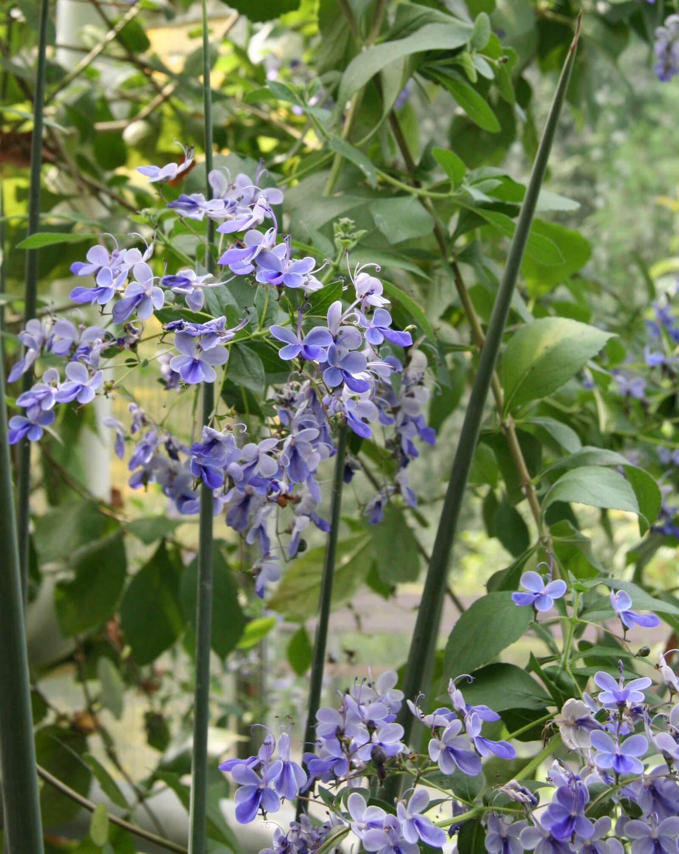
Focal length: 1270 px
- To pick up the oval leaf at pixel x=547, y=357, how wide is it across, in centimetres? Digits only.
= 5.2
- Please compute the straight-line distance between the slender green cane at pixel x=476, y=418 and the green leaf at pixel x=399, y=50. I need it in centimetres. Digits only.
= 29.9
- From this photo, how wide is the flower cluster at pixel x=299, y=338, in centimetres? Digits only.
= 22.8
